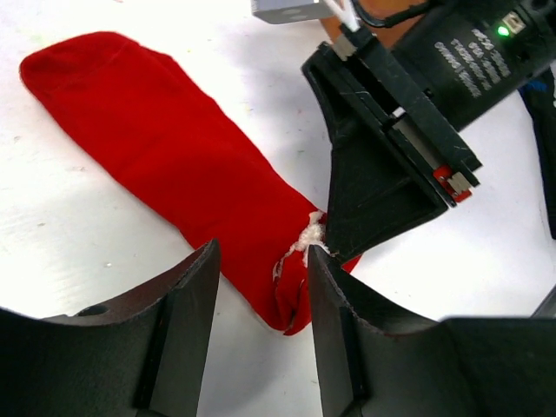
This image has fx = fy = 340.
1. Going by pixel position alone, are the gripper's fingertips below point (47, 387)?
no
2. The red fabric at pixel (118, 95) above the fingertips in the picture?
yes
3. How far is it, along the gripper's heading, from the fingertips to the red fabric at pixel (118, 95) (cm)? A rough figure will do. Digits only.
9
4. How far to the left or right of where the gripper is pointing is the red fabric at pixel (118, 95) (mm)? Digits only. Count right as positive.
-87
